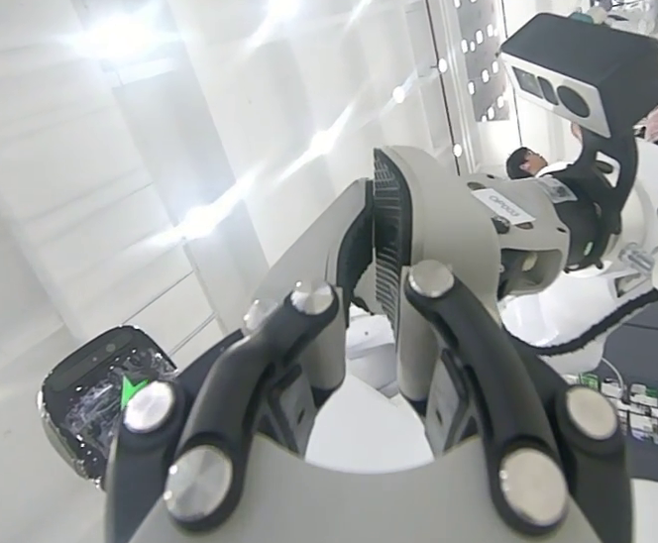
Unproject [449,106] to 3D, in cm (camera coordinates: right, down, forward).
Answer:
(208.6, -285.8, 704.1)

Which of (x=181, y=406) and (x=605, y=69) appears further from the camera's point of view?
(x=605, y=69)

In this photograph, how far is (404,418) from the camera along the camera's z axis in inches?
19.45

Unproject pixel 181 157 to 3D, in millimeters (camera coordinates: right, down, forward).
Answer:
(-1748, -1419, 5310)

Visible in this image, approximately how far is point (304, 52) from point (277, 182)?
1833 millimetres

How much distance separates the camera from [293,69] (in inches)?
220.37

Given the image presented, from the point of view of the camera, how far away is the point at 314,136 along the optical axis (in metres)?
5.893

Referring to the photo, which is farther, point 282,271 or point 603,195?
point 603,195

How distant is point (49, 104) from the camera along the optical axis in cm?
434.3

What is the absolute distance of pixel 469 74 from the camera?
6.827 metres

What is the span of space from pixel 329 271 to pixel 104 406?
66.0 centimetres

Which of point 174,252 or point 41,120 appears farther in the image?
point 174,252

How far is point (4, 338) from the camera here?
4.738 meters

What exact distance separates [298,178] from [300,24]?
2.121 metres

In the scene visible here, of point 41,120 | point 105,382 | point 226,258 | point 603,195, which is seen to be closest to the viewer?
point 603,195

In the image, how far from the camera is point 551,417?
73 mm

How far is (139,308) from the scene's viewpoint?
5.414 metres

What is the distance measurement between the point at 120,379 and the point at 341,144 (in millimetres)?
5854

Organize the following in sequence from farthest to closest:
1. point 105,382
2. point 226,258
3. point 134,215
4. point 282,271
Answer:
point 226,258
point 134,215
point 105,382
point 282,271

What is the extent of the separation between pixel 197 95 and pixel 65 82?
1310 mm

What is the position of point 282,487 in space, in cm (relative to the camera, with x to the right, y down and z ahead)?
(-0.5, 2.7, 6.6)

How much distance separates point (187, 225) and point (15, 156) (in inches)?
70.67

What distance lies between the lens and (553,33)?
17.0 cm
